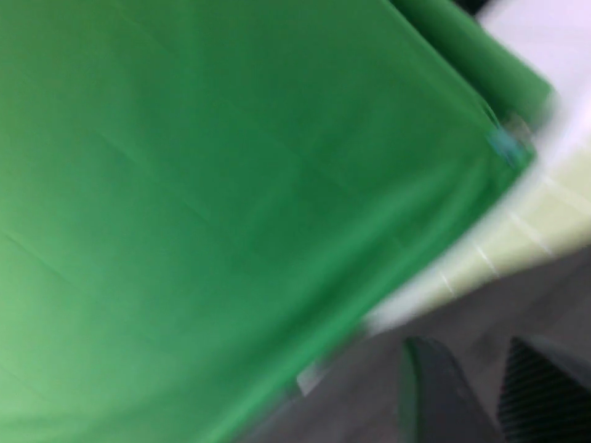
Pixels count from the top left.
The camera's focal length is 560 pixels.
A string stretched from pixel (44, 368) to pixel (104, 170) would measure 12 inches.
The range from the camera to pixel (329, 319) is 29 inches.
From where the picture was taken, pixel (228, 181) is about 26 inches away.
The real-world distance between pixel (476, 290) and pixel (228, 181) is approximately 12 inches.
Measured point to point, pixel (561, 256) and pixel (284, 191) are 12 inches apart.
